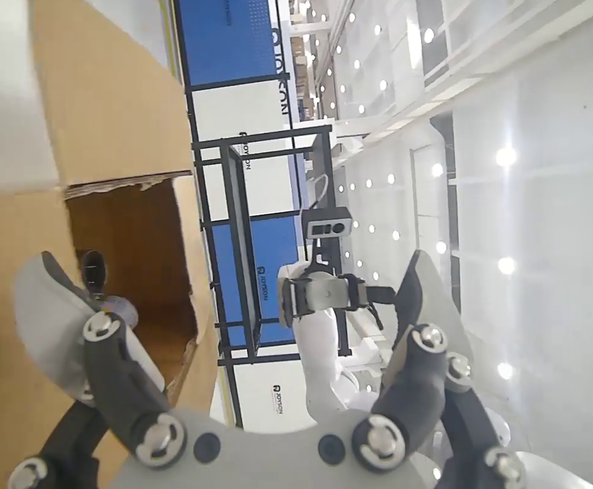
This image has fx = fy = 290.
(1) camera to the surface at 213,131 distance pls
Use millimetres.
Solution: approximately 2986 millimetres
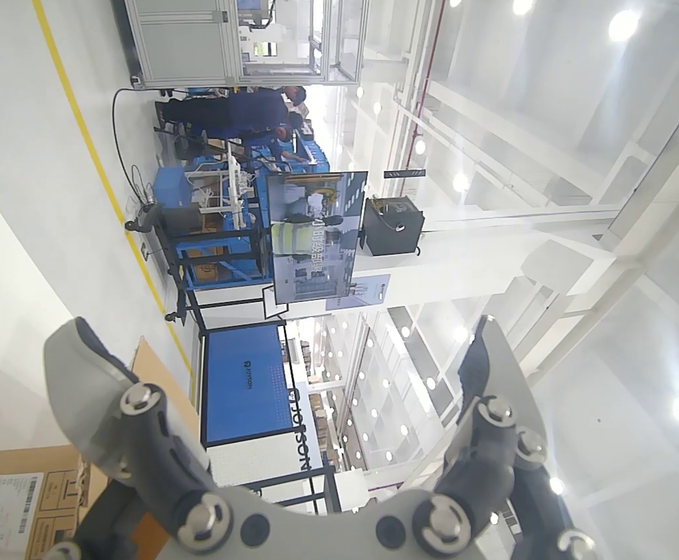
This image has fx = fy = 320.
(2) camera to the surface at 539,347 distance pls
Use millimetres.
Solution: approximately 6285 millimetres
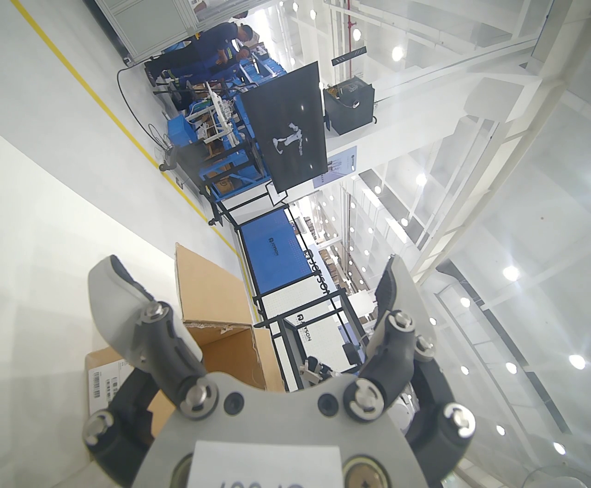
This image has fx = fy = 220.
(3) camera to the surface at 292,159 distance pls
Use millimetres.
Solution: approximately 2869 millimetres
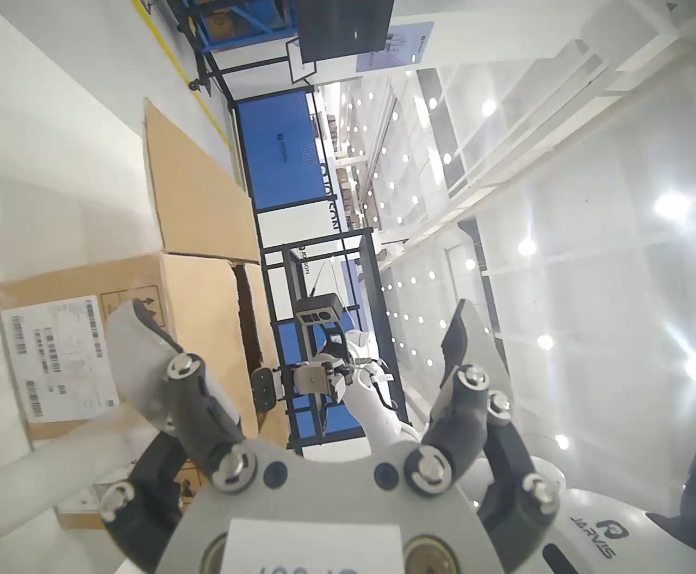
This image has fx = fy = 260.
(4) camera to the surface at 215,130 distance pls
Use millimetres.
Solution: approximately 2650 millimetres
